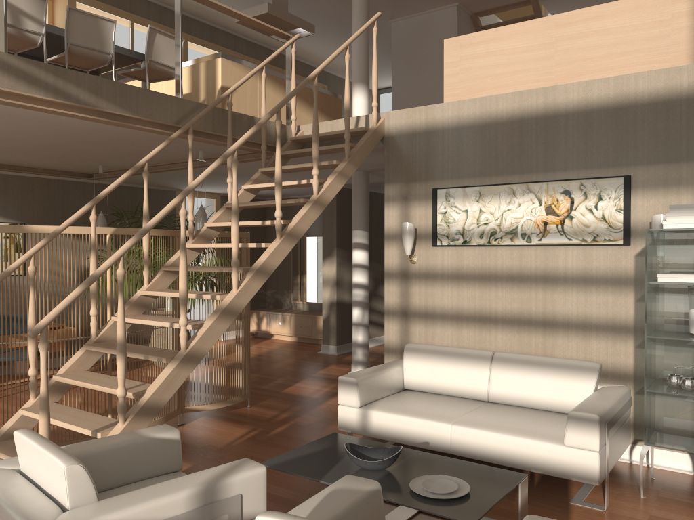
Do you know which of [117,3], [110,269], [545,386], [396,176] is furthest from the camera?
[117,3]

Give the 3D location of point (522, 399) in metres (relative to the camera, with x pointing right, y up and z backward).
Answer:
(1.20, -0.96, -4.12)

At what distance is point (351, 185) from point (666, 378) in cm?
551

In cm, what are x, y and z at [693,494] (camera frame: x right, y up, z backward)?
(209, -142, -362)

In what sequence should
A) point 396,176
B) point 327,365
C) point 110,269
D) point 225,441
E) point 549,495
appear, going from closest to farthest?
point 549,495
point 110,269
point 225,441
point 396,176
point 327,365

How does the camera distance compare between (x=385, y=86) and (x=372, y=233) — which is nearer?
(x=372, y=233)

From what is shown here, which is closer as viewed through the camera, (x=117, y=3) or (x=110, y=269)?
(x=110, y=269)

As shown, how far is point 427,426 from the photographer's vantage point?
12.7 feet

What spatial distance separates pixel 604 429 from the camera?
3.36m

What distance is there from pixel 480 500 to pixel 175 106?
366 cm

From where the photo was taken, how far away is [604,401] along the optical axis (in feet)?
11.6

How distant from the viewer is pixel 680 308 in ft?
12.3

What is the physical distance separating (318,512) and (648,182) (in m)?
3.30

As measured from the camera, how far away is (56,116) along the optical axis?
4.51 meters

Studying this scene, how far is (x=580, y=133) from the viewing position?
14.3ft

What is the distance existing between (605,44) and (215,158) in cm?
391

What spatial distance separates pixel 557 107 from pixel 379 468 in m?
2.93

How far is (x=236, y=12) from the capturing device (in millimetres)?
5319

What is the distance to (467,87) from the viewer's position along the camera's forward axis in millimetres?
5076

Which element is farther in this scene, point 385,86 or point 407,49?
point 385,86

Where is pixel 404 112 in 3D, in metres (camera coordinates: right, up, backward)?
(0.50, 1.28, -5.21)

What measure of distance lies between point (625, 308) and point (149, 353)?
3.21 m

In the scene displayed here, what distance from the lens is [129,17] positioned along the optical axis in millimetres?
8354
